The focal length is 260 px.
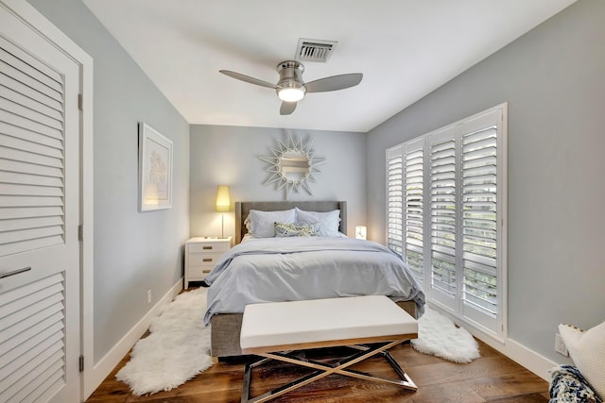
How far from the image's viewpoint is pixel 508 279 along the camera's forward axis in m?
2.09

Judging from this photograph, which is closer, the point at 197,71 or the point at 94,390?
the point at 94,390

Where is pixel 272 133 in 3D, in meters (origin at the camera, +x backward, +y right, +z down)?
(-4.41, -0.50, -1.15)

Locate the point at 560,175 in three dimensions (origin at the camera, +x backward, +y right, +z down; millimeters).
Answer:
(-1740, 1717, -176)

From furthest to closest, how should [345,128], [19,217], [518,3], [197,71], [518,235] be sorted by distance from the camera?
[345,128], [197,71], [518,235], [518,3], [19,217]

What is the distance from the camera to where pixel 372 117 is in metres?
3.92

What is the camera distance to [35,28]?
49.9 inches

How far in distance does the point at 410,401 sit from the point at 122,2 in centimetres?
309

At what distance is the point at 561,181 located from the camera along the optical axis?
5.67 feet

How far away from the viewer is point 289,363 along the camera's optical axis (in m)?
2.02

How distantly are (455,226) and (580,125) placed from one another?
122 cm

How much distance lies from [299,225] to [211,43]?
251 cm

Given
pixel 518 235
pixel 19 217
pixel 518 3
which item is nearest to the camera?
pixel 19 217

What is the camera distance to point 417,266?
128 inches

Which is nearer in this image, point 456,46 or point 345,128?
point 456,46

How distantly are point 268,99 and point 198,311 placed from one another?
2.57 meters

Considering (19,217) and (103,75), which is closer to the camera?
(19,217)

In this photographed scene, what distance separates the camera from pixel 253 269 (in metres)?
2.04

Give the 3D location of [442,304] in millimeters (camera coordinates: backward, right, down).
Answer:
(-2809, 1510, 1108)

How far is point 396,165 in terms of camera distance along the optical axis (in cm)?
374

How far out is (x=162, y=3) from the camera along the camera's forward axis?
5.38ft

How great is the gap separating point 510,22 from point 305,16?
143 centimetres

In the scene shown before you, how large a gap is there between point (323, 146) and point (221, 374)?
3.64 m
